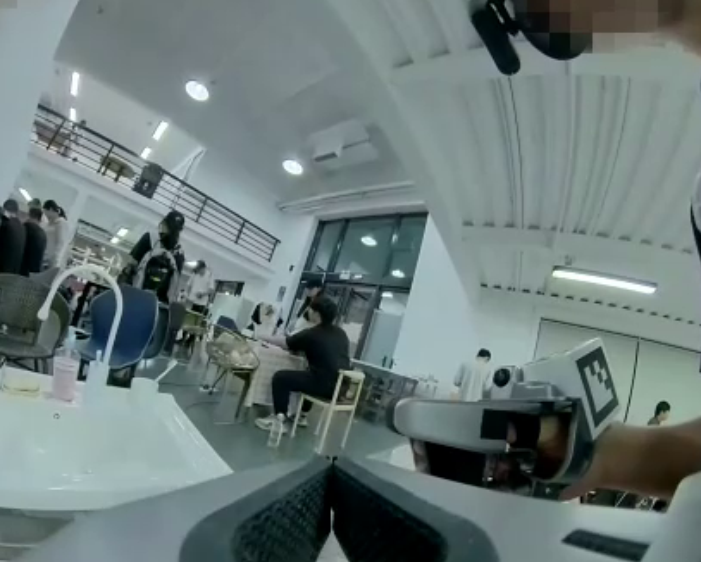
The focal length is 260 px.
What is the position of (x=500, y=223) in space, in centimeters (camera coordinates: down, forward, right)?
(-65.2, 266.0, 160.5)

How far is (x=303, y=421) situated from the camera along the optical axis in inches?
85.23

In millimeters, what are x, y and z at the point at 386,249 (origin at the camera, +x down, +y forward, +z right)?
(-739, 6045, 831)

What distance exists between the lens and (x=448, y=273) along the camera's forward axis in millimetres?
4683

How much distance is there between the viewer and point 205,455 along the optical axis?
0.45 metres

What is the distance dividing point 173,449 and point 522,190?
2815mm

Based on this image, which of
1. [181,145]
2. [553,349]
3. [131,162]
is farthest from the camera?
[181,145]

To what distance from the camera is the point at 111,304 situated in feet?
3.97

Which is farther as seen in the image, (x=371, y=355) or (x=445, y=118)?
(x=371, y=355)

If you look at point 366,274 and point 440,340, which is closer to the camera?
point 440,340

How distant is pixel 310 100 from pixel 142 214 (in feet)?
14.00

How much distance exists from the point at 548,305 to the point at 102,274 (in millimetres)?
4920

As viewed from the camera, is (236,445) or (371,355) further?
(371,355)

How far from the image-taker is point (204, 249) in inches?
226.55

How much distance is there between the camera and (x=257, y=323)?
6338 mm

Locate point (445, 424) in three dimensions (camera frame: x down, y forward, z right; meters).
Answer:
(0.092, 0.150, 0.064)

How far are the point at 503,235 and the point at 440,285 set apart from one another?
2088 mm

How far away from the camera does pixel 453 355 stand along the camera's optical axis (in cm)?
403.2

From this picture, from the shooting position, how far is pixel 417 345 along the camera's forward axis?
4.41m

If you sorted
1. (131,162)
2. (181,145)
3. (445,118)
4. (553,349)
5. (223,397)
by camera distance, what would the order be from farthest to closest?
1. (181,145)
2. (131,162)
3. (553,349)
4. (223,397)
5. (445,118)

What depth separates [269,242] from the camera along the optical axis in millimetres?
7380

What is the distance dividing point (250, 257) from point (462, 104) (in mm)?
6179

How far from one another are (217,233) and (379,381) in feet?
16.65
